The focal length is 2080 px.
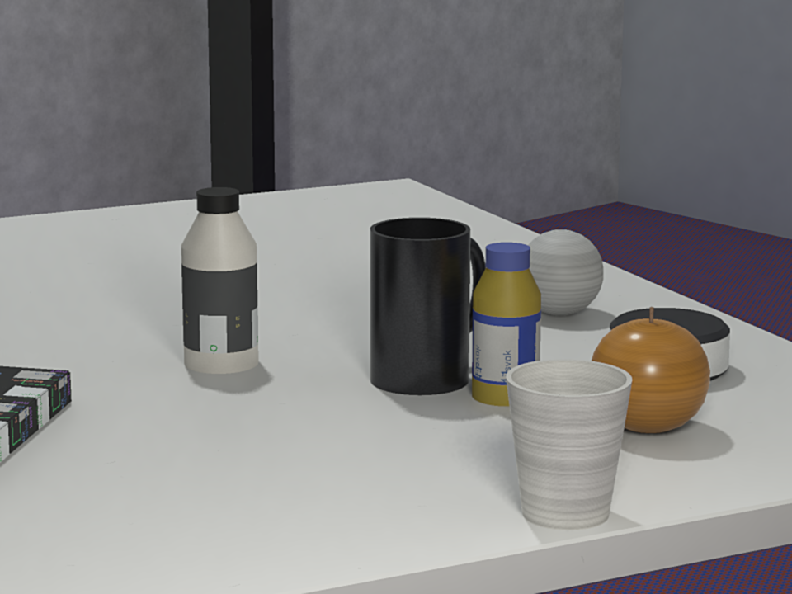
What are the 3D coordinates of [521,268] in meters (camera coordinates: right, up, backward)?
(0.084, 0.019, -1.385)

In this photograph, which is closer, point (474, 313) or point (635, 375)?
point (635, 375)

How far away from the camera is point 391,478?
126.4 centimetres

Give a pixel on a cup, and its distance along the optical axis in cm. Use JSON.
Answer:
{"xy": [568, 439], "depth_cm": 115.9}

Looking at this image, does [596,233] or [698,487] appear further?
[596,233]

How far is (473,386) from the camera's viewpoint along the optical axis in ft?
4.64

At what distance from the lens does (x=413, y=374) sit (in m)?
1.42

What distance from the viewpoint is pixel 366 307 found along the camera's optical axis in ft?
5.38

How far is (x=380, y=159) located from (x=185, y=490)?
3.83 meters

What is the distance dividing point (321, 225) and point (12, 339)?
0.43 m

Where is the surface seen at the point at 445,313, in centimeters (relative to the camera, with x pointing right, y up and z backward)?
(3.4, -1.1, -141.1)

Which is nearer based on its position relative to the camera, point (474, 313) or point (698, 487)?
point (698, 487)

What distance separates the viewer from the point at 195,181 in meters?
4.68

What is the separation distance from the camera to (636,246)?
5.17m

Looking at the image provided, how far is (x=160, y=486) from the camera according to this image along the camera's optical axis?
1249 millimetres

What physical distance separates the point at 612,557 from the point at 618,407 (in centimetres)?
8.8

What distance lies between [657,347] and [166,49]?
3.36 m

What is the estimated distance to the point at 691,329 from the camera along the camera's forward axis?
1.45m
